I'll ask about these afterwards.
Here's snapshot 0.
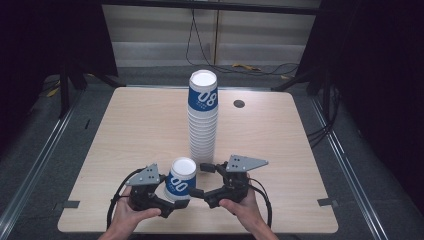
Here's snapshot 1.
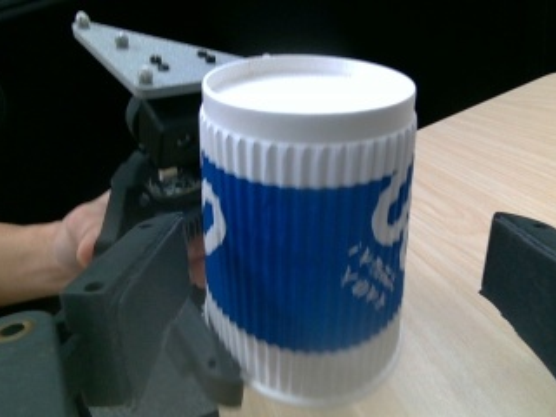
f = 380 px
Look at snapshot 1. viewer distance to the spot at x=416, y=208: 37 centimeters
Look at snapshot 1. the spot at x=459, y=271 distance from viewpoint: 29 centimeters
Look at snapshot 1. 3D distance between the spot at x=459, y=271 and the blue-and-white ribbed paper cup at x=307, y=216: 26 centimeters
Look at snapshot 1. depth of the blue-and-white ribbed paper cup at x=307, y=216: 7 centimeters
